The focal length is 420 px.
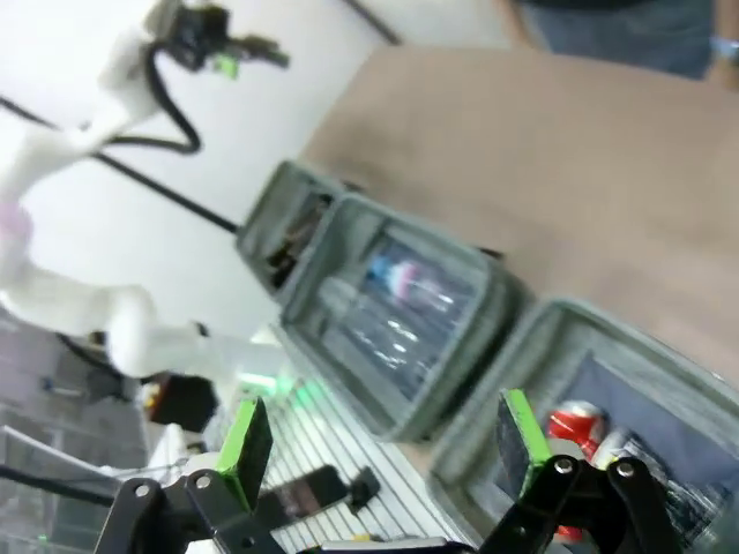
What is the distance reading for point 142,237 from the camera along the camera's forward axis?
1.285 m

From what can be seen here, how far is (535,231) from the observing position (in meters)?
0.475

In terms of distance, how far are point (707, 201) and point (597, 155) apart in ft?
0.503

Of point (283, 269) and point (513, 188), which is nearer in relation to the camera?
point (513, 188)

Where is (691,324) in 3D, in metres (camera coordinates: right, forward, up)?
(0.298, 0.309, -0.037)

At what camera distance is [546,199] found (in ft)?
1.565

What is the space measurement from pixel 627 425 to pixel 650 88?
408mm

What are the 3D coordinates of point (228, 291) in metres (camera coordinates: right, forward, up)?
(-0.533, 1.518, -0.024)

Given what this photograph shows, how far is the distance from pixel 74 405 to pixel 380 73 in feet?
12.381

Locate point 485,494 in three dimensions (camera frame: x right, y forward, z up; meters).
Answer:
(0.117, 0.380, -0.213)

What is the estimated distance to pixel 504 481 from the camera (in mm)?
375

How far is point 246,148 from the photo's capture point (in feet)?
4.242

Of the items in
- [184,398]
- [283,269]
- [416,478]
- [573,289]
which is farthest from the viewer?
[184,398]

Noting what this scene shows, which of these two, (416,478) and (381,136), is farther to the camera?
(381,136)

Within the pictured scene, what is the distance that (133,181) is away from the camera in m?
1.174

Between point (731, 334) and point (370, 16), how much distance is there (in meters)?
1.426

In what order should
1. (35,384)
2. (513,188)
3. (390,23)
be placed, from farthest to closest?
1. (35,384)
2. (390,23)
3. (513,188)

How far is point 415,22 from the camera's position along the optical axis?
1317 millimetres

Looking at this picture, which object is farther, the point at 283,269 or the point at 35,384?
the point at 35,384

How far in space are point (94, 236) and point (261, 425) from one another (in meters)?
1.426

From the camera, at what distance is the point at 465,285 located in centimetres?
49.4

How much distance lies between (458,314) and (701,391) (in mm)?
284

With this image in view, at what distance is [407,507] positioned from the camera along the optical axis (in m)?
0.599
